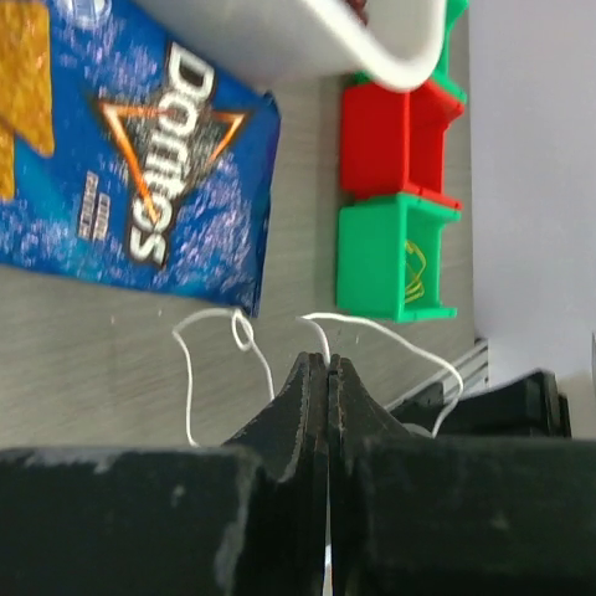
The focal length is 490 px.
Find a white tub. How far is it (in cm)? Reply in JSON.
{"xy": [270, 42], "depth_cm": 29.2}
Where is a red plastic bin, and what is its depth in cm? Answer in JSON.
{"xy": [391, 130], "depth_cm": 45.2}
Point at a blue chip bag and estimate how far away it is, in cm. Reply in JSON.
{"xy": [104, 158], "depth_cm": 27.6}
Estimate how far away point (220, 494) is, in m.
0.03
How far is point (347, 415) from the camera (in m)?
0.09
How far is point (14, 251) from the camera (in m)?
0.24
